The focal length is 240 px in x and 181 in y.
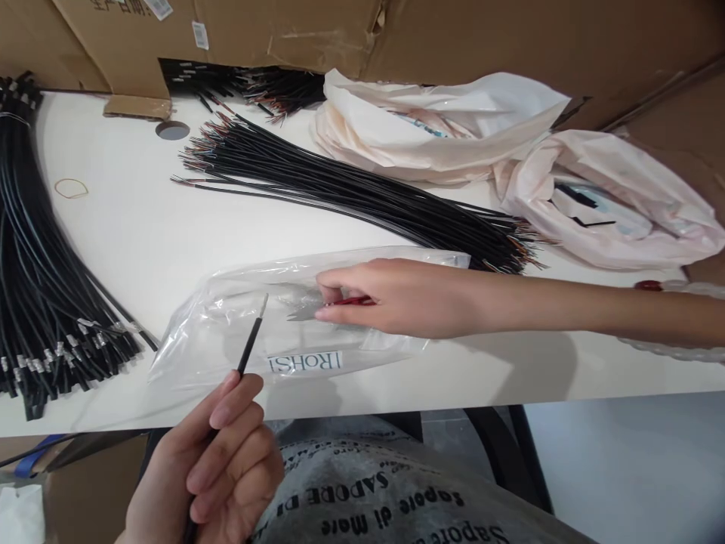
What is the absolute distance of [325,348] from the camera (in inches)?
11.19

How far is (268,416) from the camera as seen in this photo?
24.6 centimetres

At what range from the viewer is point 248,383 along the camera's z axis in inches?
5.48

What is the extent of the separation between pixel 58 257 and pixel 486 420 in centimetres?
70.9

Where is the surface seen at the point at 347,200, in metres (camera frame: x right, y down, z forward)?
(-0.022, -0.133, 0.346)

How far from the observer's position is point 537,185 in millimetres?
422

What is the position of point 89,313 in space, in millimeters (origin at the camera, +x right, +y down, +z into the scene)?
(-290, 61, 192)

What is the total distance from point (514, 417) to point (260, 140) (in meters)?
1.674

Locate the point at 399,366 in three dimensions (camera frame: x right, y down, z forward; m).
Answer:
(0.041, 0.153, 0.314)

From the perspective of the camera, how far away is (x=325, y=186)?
33.6cm

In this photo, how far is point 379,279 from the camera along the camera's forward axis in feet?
0.488

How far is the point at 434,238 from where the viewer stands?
0.374m

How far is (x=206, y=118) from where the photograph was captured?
323 millimetres

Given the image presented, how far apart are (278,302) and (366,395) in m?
0.173

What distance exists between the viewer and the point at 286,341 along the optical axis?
272mm

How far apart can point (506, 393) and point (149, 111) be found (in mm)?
713
